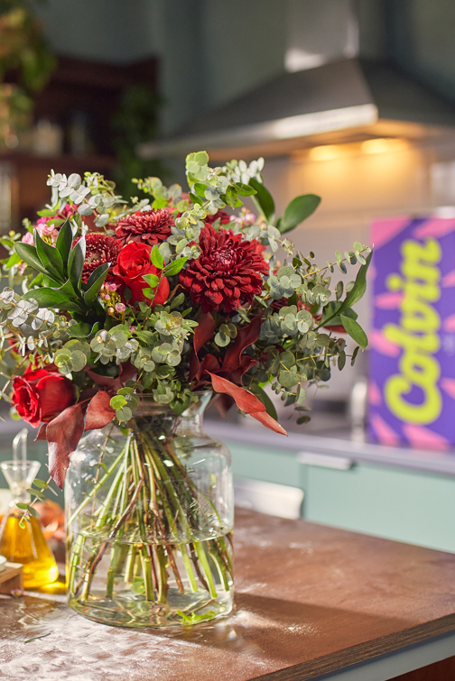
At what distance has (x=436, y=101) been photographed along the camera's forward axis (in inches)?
105

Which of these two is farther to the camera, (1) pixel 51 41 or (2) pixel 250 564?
(1) pixel 51 41

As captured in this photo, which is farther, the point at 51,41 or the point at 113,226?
the point at 51,41

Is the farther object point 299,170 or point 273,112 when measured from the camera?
point 299,170

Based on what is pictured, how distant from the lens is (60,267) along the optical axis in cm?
95

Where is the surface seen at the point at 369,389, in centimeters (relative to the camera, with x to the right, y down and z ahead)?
(47, 16, 279)

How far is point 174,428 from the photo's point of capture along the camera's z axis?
3.39 ft

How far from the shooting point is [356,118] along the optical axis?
2470 mm

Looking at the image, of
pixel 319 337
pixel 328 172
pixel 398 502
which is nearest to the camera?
pixel 319 337

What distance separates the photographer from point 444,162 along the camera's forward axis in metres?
2.81

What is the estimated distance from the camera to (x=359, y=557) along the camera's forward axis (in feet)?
4.17

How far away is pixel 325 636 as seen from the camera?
95 cm

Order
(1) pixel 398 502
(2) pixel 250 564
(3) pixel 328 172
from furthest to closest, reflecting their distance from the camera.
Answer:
(3) pixel 328 172
(1) pixel 398 502
(2) pixel 250 564

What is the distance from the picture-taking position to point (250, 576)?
118cm

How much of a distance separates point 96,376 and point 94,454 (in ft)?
0.37

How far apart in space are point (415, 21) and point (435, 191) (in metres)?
0.64

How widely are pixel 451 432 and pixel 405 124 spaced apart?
3.09 feet

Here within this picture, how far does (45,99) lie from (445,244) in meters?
1.96

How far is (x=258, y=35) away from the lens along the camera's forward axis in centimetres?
353

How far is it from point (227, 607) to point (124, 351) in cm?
36

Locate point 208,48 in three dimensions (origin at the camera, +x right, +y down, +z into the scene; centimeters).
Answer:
(-9, -131, 377)

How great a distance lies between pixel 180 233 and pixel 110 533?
1.21ft

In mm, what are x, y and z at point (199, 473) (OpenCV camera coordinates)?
(-35, 162, 1021)
